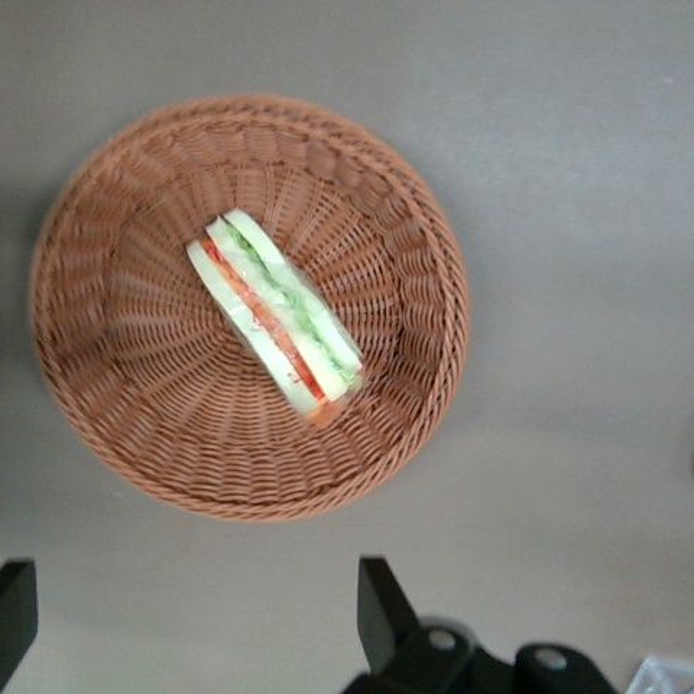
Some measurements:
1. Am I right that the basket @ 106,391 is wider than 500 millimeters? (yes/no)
no
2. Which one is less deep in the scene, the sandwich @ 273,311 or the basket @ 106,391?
the sandwich
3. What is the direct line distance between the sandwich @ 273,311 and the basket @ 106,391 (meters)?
approx. 0.167 meters
